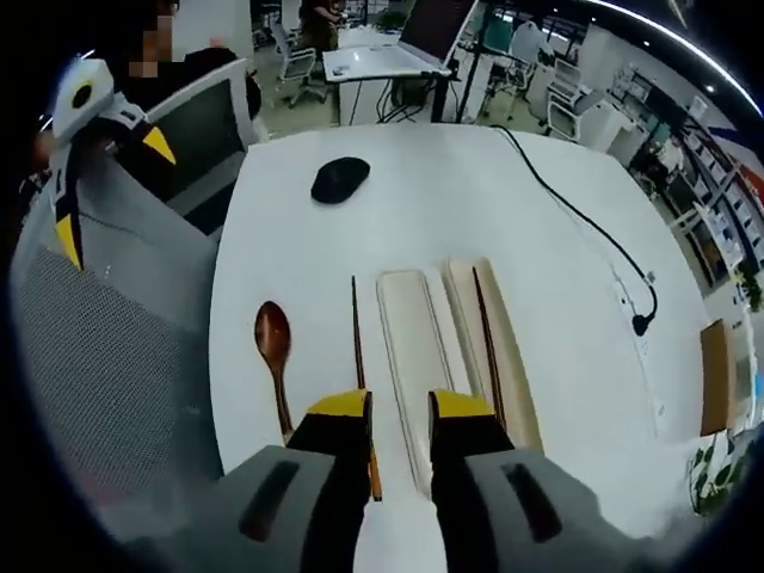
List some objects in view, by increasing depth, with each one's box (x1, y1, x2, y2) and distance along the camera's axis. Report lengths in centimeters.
brown wooden chopstick: [352, 276, 382, 501], 16.6 cm
brown wooden chopstick: [473, 267, 506, 432], 21.3 cm
brown wooden spoon: [254, 301, 294, 443], 22.1 cm
black computer mouse: [312, 158, 370, 204], 32.2 cm
white desk: [209, 123, 708, 572], 32.4 cm
white desk: [338, 27, 493, 125], 168.4 cm

